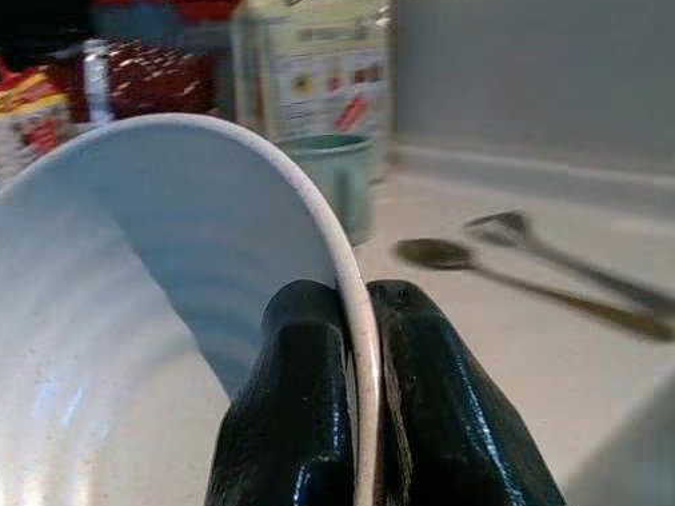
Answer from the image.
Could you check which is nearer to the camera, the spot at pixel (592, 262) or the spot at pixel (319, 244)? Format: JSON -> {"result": "spot at pixel (319, 244)"}
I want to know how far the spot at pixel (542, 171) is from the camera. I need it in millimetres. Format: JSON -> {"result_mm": 505}
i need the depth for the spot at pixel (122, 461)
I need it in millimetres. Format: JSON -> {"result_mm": 146}
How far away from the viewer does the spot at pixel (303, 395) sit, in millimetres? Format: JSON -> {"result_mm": 65}
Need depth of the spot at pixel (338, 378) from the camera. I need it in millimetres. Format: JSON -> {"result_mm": 68}
